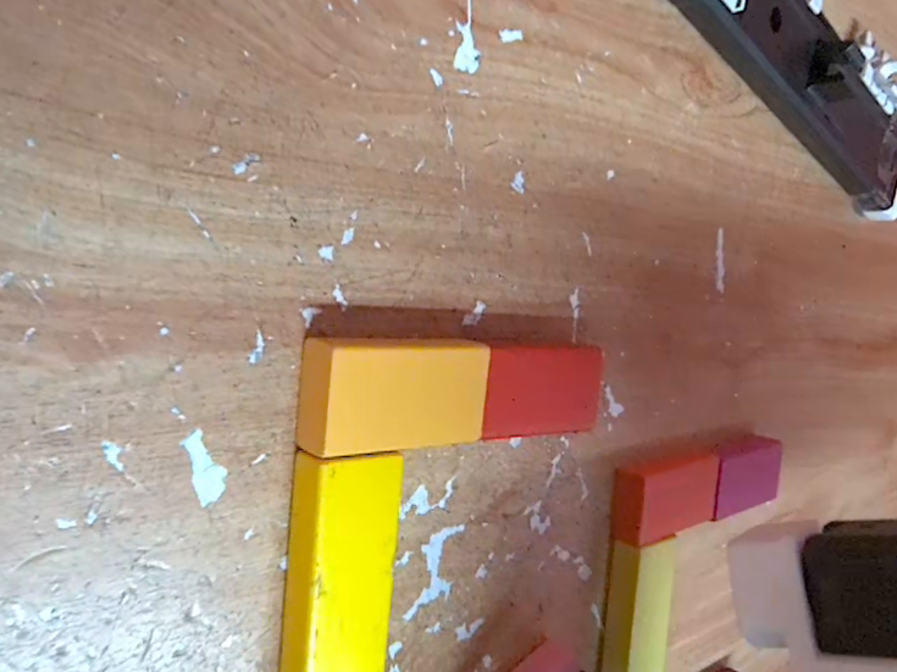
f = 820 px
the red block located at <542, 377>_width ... 2.9 centimetres.
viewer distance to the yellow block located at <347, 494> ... 23.0 centimetres.
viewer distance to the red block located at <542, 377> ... 27.7 centimetres.
